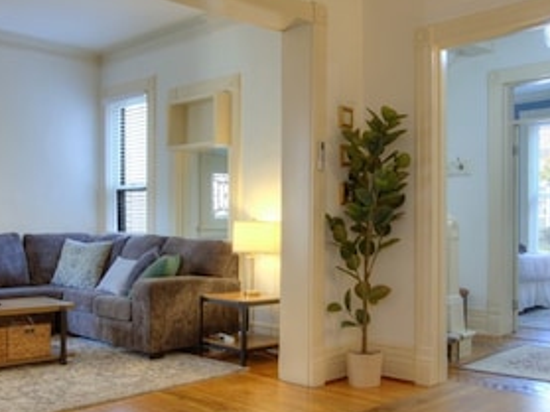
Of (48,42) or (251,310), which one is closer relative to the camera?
(251,310)

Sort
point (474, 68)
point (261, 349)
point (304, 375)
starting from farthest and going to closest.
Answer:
point (474, 68) → point (261, 349) → point (304, 375)

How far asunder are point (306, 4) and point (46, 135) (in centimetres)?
398

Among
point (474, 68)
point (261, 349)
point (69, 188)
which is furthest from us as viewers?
point (69, 188)

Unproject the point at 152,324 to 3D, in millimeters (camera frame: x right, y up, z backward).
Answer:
(-947, -920, -4846)

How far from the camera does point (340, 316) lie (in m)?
4.45

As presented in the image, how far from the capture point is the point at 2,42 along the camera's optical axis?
666 cm

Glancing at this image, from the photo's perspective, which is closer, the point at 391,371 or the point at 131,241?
the point at 391,371

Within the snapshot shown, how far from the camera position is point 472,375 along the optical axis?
4396 millimetres

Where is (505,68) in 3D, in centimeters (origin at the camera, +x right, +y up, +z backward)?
(212, 126, -586)

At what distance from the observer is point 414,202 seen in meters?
4.27

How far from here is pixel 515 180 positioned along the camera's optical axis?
597cm

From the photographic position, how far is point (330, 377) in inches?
170

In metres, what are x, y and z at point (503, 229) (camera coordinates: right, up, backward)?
(2.16, -0.23, -5.97)

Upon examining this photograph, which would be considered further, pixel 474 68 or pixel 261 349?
pixel 474 68

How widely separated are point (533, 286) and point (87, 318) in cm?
522

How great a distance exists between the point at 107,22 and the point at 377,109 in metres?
3.17

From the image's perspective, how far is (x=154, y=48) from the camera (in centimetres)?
677

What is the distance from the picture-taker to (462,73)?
20.4ft

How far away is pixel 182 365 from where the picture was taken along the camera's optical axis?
469 centimetres

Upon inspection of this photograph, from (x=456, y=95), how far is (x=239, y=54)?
2.20 metres

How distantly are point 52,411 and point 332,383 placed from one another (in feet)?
5.97

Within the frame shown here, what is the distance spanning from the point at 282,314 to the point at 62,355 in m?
1.73
